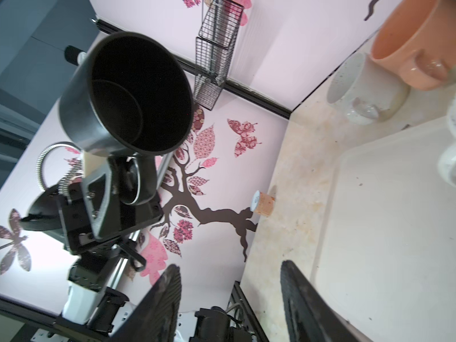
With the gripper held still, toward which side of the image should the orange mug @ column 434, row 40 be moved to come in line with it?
Left
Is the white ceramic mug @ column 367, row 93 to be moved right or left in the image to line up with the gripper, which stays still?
Left
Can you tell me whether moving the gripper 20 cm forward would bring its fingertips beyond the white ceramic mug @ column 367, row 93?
No
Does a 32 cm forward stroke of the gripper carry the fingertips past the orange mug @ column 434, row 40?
Yes
